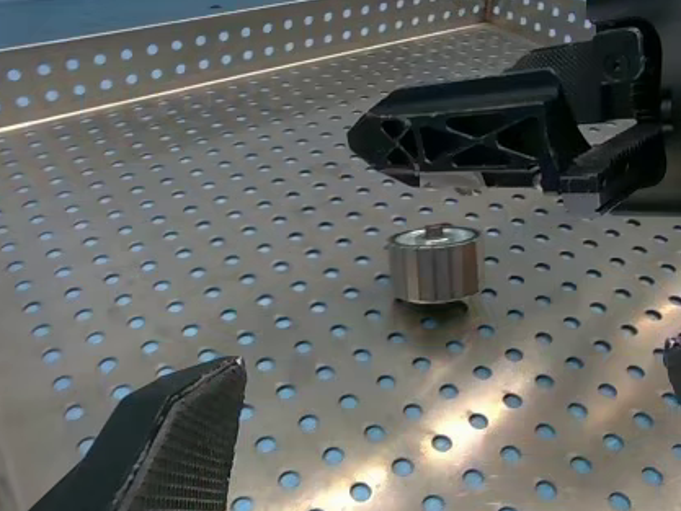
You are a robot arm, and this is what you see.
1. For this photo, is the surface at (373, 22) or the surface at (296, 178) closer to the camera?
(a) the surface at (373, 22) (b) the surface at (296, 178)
(b) the surface at (296, 178)
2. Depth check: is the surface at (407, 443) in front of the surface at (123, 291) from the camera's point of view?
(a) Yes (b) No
(a) Yes
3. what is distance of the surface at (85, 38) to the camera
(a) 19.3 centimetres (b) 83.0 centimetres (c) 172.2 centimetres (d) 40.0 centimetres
(d) 40.0 centimetres
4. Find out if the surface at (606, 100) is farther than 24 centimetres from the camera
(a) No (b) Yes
(a) No
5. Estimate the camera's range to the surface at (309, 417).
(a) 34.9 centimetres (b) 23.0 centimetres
(b) 23.0 centimetres
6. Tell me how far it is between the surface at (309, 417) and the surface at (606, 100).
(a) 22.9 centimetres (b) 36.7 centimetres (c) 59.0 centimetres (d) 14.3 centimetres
(d) 14.3 centimetres
